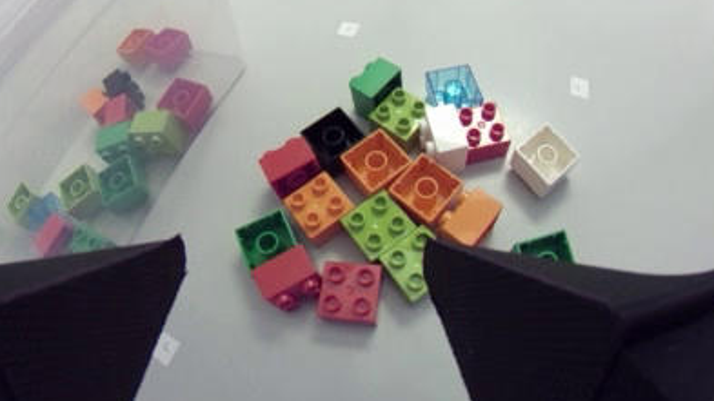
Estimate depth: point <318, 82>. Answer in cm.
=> 30.5
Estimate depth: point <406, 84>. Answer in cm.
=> 29.3
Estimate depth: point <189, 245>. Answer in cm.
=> 26.0
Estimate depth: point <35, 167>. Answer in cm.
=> 16.2
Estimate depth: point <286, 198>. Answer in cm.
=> 24.4
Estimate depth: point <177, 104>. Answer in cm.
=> 25.6
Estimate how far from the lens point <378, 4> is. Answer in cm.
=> 33.4
